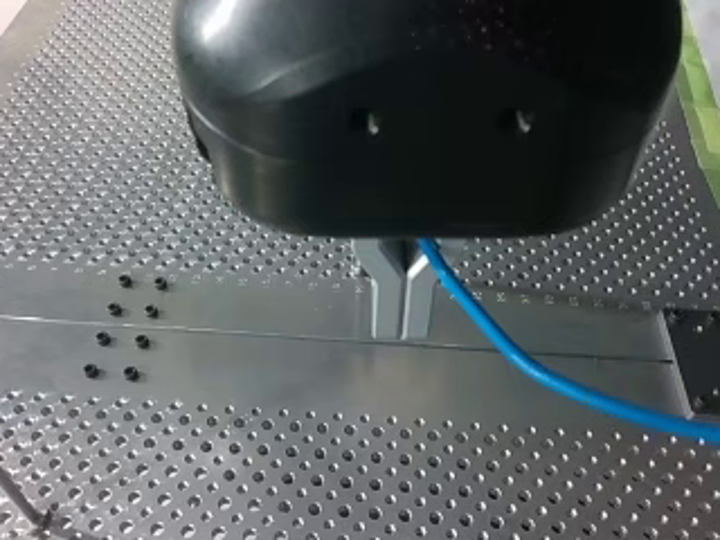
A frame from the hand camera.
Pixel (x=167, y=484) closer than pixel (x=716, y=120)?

Yes

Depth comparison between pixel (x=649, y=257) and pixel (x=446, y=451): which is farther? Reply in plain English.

Pixel (x=649, y=257) sits farther back.

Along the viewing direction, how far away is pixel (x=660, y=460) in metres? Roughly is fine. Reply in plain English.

Somewhere near 0.48 m.

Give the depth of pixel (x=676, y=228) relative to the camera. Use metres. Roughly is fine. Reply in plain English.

Around 0.64 m.

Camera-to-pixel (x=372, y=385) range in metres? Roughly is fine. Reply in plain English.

0.51 m from the camera.

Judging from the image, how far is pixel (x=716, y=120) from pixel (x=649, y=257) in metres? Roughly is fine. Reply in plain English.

It comes to 0.24 m.

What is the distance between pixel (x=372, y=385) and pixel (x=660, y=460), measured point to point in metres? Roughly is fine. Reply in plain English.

That's roughly 0.21 m.

